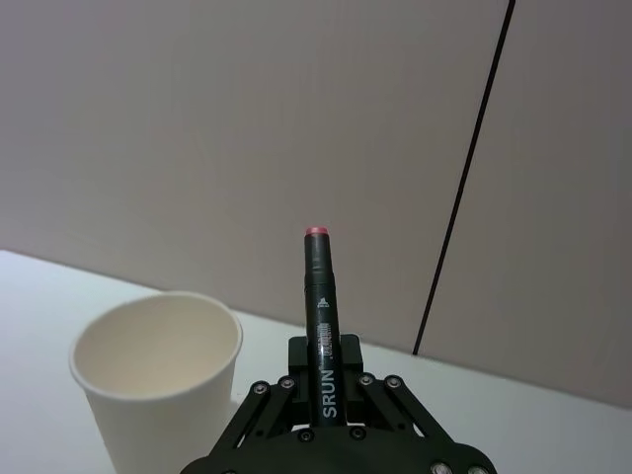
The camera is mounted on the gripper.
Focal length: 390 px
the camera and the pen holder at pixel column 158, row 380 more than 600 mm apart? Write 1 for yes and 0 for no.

0

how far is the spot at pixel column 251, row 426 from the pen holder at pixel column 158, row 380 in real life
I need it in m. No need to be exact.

about 0.15 m

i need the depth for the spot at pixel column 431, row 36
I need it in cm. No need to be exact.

about 27 cm

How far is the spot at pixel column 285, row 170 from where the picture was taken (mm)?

about 344 mm

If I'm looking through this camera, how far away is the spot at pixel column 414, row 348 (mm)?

about 381 mm

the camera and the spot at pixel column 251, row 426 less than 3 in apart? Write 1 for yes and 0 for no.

0

